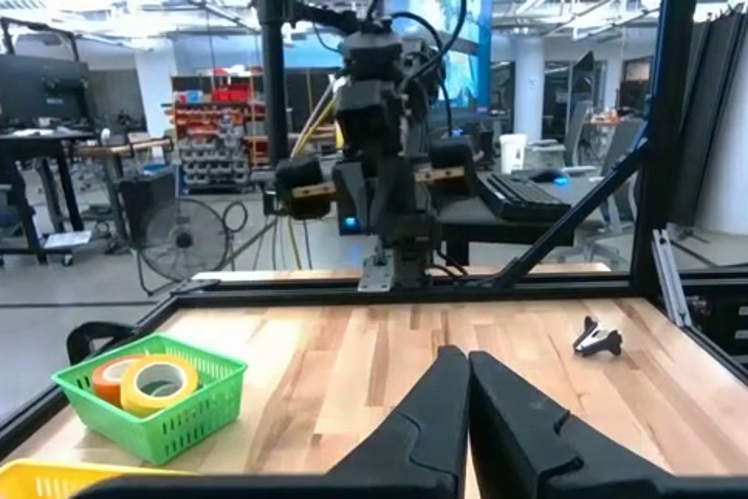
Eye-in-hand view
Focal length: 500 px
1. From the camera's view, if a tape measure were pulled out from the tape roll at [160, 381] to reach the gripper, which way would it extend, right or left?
right
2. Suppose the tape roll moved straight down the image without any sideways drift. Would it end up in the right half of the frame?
no
